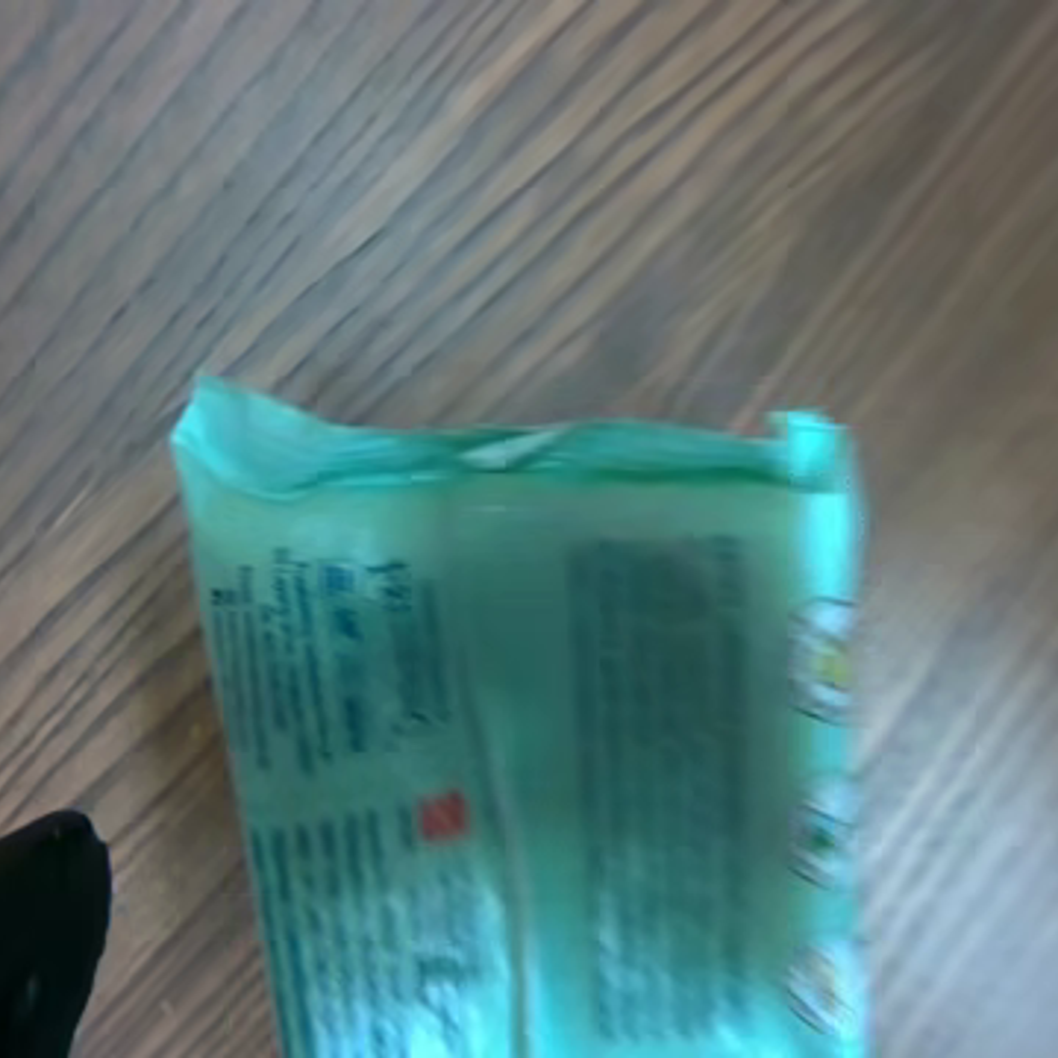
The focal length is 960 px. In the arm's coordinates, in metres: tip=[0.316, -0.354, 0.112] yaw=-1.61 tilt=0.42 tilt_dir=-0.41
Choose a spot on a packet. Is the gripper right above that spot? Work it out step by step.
Packet: at (530, 612)
Going straight down, the gripper lands at: (586, 849)
Gap right in the picture ~ -0.006 m
Gap up in the picture ~ 0.025 m
Picture right, in the arm's axes = (cos(yaw), sin(yaw)) = (cos(-1.61), sin(-1.61)) = (-0.039, -0.999)
Picture up, in the arm's axes = (-sin(yaw), cos(yaw)) = (0.999, -0.039)
Move = gap right * picture right + gap up * picture up = -0.006 * (-0.039, -0.999) + 0.025 * (0.999, -0.039) = (0.025, 0.005) m
Goal = tip + move = (0.316, -0.354) + (0.025, 0.005) = (0.341, -0.349) m
Length of the move = sqrt(0.025**2 + 0.005**2) = 0.025 m
Lined up (within 0.02 m)? 0.025 >= 0.02, so no
